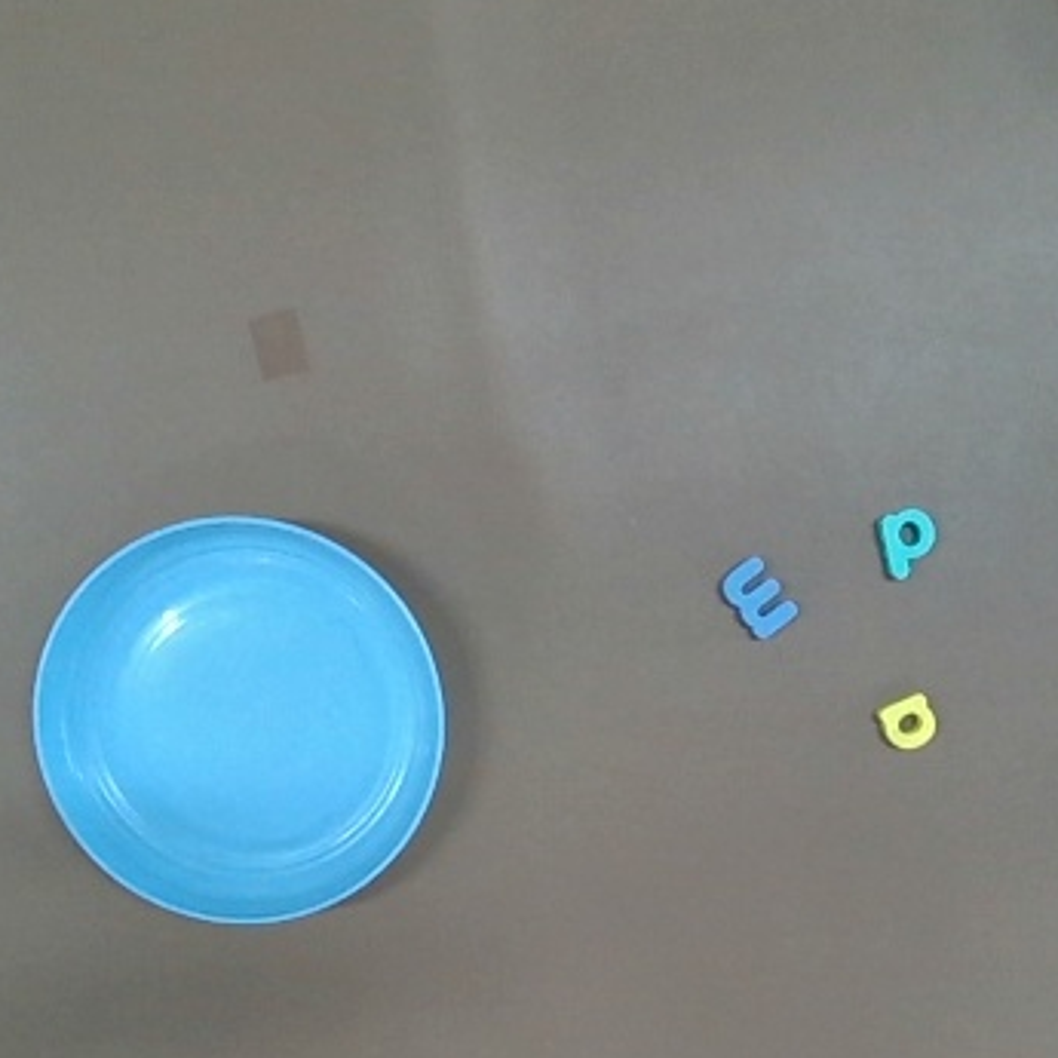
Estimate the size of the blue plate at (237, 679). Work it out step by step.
True size ≈ 19.7 cm
Edges: (35, 720), (443, 720)
Size in the image = 443 - 35 = 408 px
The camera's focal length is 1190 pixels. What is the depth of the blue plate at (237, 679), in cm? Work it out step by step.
Depth = focal length × true size / size in the image = 1190 × 19.7 / 408 = 57.5 cm
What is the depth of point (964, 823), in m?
0.60
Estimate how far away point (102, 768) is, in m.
0.59
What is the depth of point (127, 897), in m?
0.61
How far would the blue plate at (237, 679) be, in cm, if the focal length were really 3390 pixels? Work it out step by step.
Depth = focal length × true size / size in the image = 3390 × 19.7 / 408 = 163.7 cm
